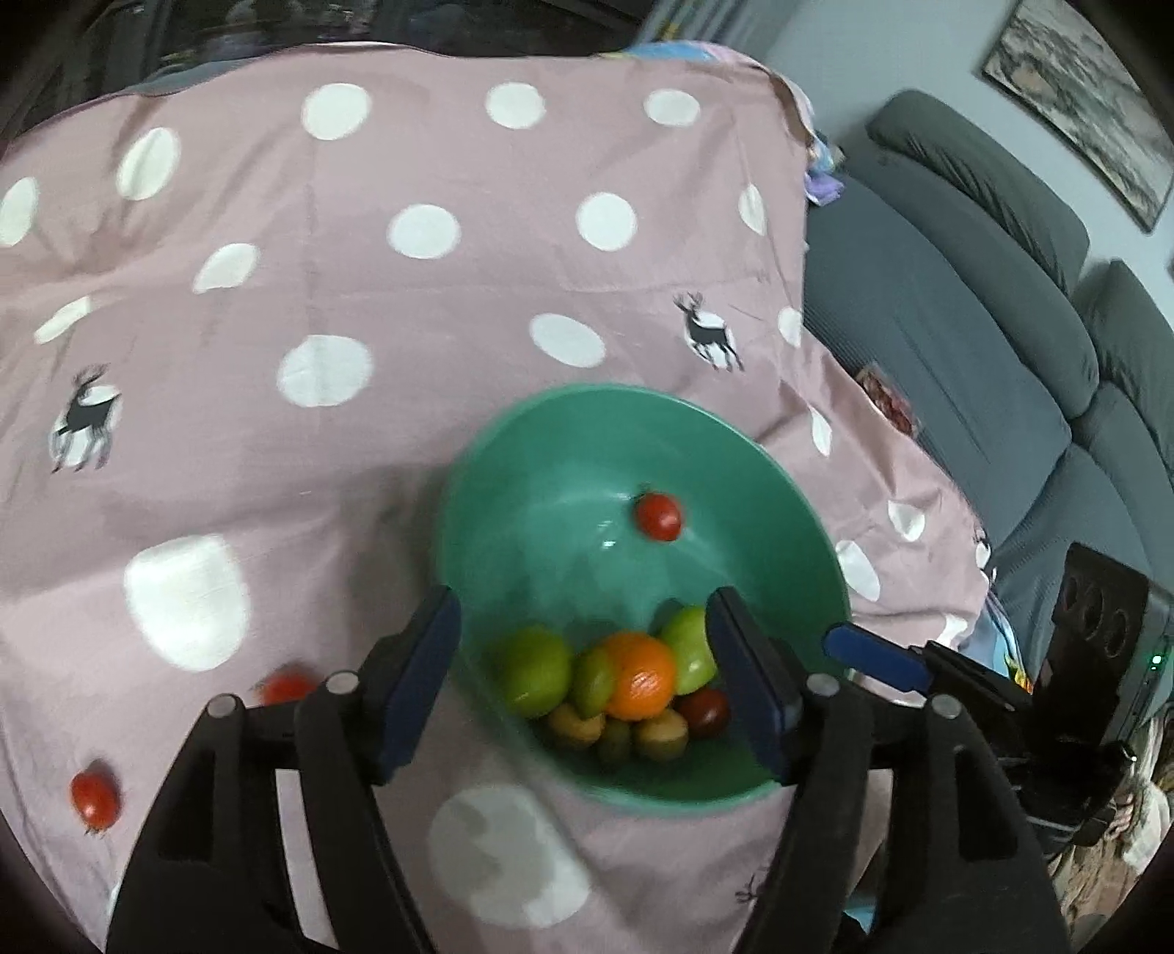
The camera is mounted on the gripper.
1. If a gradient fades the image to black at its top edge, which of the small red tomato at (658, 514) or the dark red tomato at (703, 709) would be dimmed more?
the small red tomato
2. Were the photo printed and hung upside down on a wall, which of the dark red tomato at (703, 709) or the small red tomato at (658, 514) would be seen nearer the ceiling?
the dark red tomato
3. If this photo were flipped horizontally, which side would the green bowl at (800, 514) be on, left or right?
left
